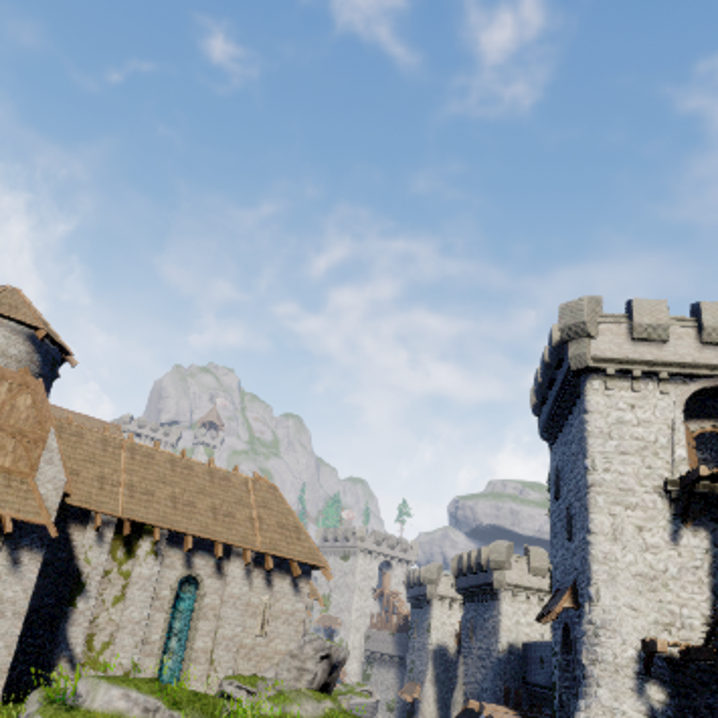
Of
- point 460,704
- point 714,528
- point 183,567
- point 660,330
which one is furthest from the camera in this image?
point 460,704

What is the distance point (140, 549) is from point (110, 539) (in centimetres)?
123

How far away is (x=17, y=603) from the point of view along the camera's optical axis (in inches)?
699

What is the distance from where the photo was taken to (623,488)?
89.9 ft

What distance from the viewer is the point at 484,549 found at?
54692 mm

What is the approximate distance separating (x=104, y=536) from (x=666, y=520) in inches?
831

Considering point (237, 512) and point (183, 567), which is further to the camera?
point (237, 512)

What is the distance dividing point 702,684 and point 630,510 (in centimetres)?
599

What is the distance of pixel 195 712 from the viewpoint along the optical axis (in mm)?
15643

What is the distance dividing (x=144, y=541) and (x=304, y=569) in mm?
7349

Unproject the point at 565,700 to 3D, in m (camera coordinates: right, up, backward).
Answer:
(8.62, -14.84, -30.24)

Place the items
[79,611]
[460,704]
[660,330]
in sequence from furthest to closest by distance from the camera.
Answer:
[460,704] → [660,330] → [79,611]

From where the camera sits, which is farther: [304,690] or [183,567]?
[183,567]

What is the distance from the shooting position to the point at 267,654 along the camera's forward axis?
2570 centimetres

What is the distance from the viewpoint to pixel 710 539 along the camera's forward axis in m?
26.4

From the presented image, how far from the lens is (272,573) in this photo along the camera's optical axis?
2664 centimetres

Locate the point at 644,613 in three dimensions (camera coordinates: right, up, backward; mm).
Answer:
(9963, -9162, -25352)

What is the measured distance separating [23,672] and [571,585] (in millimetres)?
21257

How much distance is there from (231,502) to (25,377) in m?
10.7

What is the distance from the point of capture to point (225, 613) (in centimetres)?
2475

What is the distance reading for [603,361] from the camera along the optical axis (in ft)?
95.7

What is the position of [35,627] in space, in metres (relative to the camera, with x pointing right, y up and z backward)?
(-10.83, -8.97, -20.52)

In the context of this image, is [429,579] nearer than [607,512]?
No
